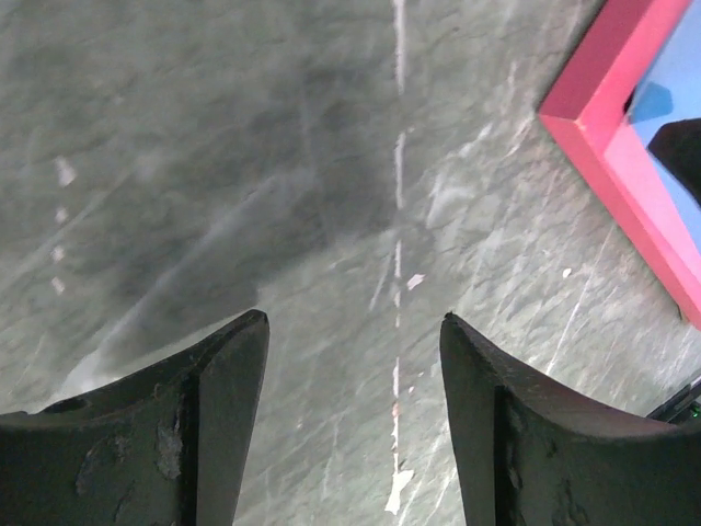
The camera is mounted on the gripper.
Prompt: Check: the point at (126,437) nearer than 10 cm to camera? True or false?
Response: true

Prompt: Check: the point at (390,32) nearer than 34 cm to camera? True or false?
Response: true

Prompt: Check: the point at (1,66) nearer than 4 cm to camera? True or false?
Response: false

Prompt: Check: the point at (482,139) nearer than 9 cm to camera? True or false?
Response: false

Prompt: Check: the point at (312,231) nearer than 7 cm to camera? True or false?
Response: false

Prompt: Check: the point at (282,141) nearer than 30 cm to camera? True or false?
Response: true

